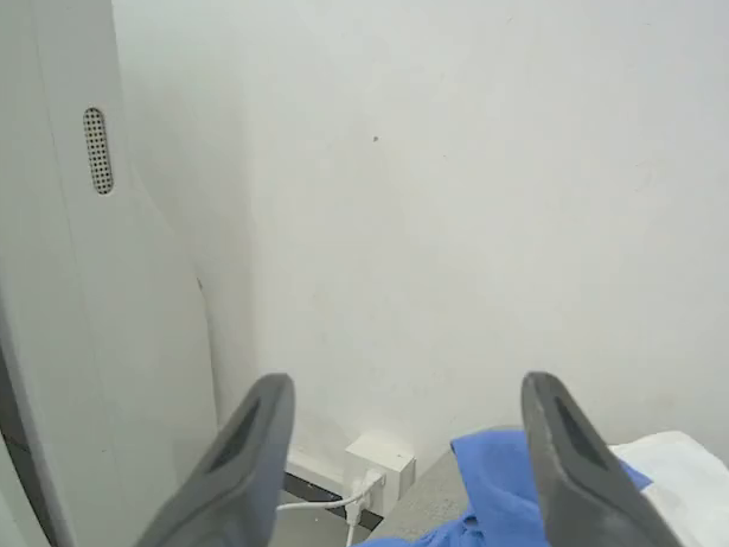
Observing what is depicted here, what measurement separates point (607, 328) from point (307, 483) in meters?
0.58

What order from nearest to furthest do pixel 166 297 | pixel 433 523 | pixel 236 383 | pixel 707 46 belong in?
pixel 433 523
pixel 707 46
pixel 166 297
pixel 236 383

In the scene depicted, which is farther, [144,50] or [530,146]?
[144,50]

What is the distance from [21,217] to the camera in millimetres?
615

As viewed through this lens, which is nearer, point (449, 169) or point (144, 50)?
point (449, 169)

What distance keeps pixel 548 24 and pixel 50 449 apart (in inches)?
28.12

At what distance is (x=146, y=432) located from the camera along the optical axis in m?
0.82

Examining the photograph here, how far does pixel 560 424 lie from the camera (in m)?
0.09

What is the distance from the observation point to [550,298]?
63.9cm

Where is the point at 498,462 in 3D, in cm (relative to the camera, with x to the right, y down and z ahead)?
(6.7, 9.5, 28.0)

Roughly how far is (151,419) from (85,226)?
294 mm

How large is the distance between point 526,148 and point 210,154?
47.3 centimetres

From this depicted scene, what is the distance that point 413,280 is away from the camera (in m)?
0.74

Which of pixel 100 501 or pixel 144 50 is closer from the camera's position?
pixel 100 501

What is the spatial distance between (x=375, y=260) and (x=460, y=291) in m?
0.12

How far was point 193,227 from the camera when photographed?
3.105 feet

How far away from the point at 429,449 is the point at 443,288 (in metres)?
0.24

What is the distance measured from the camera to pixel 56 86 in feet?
2.00

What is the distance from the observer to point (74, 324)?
692 millimetres

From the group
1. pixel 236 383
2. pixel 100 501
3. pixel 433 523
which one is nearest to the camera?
pixel 433 523

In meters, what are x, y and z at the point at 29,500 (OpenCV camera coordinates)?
(-0.418, 0.283, 0.734)

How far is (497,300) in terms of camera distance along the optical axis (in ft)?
2.22

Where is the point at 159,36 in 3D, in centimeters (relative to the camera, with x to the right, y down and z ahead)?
(-28.2, -32.7, 88.0)
